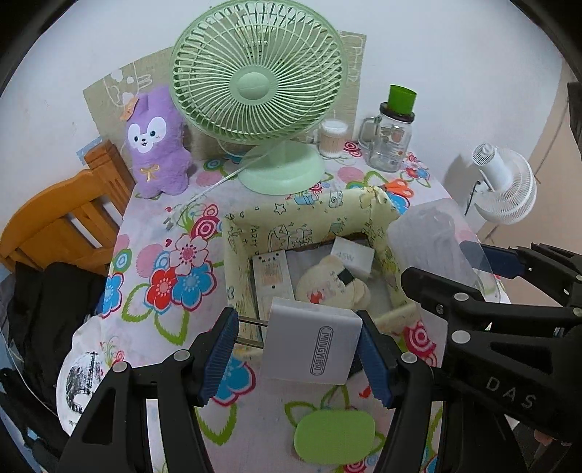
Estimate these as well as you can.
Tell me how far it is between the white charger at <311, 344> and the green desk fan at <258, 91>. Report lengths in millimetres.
roughly 241 millimeters
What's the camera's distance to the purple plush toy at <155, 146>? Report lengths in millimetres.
roughly 312 millimeters
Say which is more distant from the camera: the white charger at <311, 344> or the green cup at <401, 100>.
the green cup
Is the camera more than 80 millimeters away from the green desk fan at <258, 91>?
yes
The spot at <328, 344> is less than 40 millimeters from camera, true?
no
